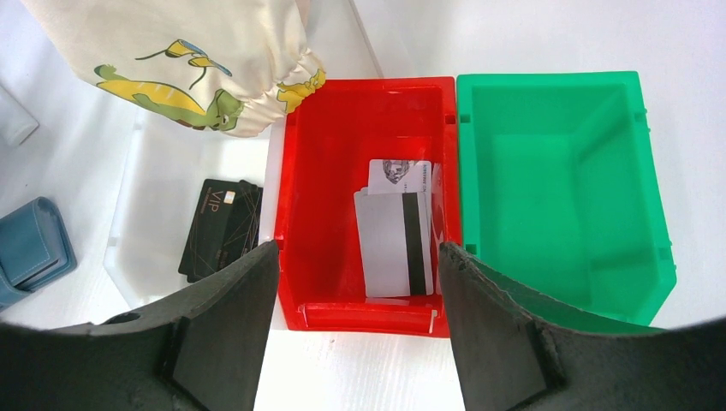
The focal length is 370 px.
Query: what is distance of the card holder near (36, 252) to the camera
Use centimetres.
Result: 31.9
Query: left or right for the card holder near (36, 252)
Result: left
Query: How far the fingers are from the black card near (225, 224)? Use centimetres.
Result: 21.3
